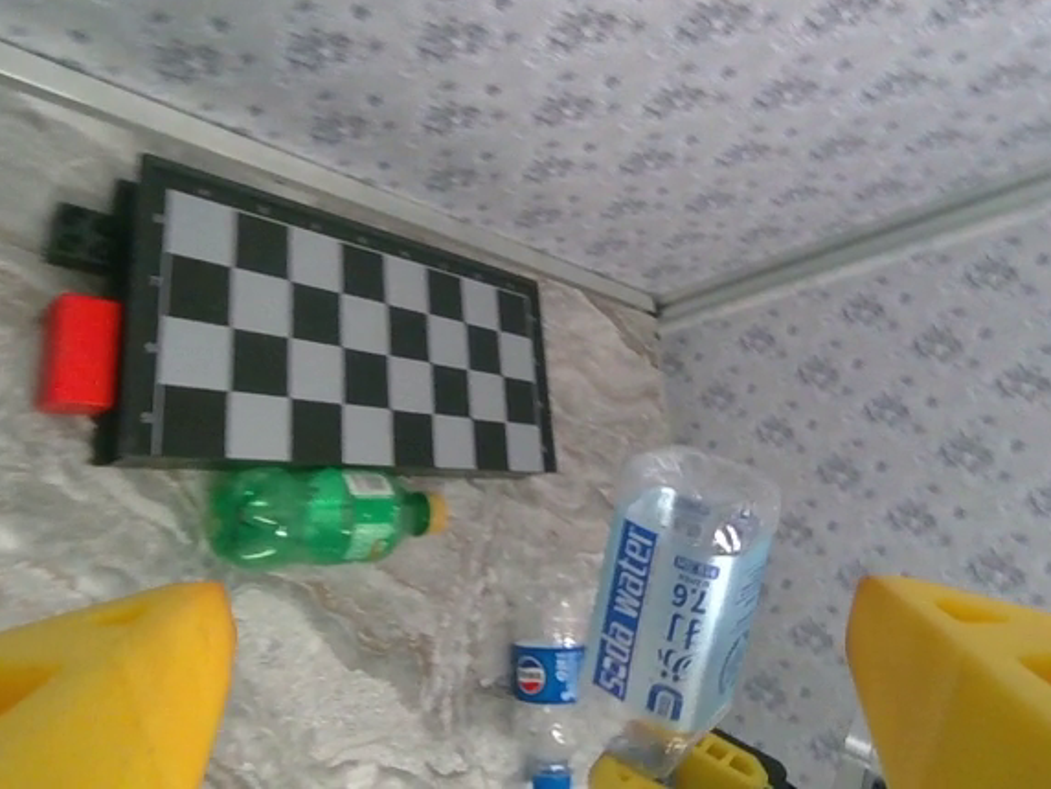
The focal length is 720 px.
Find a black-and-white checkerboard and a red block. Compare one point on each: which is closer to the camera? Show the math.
Black-and-white checkerboard: at (333, 328), depth ≈ 49.5 cm
Red block: at (78, 352), depth ≈ 37.8 cm
Depths: 37.8 < 49.5
Closer: red block
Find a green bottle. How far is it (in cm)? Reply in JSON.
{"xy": [305, 517], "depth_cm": 42.7}
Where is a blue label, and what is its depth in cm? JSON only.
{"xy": [550, 677], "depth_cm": 55.3}
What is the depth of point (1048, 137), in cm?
65.5
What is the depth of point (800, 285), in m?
0.867
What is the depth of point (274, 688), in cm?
44.1
